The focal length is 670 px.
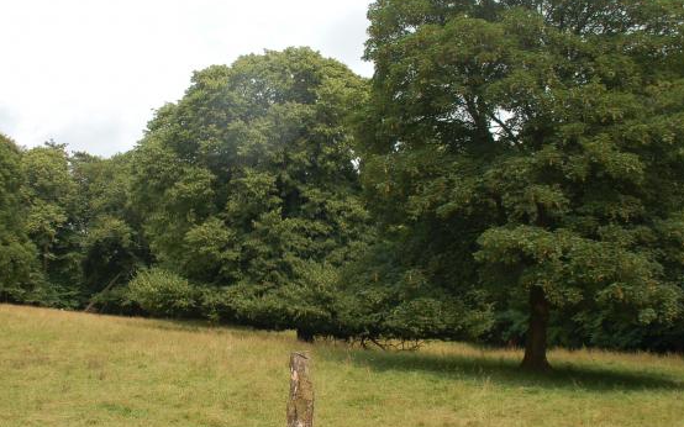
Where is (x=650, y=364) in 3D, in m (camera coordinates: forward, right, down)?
(22.75, 10.07, 4.92)

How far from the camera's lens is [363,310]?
1848 cm

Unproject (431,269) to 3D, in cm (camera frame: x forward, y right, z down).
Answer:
(1839, 242, 151)

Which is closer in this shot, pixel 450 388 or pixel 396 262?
pixel 450 388

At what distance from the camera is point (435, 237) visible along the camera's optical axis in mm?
19243

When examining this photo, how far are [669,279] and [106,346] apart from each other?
16.7 meters

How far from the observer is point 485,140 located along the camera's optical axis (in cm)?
1908

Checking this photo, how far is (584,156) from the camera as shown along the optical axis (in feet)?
50.9

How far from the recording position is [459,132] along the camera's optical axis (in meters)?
19.4

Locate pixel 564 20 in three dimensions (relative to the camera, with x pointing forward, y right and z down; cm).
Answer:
(1850, 615, -536)

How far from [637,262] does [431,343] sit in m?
19.1

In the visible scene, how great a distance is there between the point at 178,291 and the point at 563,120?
1770cm

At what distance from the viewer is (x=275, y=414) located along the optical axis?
13.9 m

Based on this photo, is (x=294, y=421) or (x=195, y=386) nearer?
(x=294, y=421)

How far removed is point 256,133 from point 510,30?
1292 centimetres

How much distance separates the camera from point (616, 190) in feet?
55.0

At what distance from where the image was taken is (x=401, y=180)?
17.7 metres

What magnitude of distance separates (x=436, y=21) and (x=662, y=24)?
19.5 feet

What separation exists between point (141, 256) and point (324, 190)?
3406cm

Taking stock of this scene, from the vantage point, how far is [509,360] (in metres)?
21.9

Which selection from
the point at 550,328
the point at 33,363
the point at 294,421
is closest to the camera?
the point at 294,421

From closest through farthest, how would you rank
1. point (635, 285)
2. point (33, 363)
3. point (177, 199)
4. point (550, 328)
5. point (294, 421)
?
point (294, 421)
point (635, 285)
point (33, 363)
point (177, 199)
point (550, 328)

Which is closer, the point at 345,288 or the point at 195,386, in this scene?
the point at 195,386
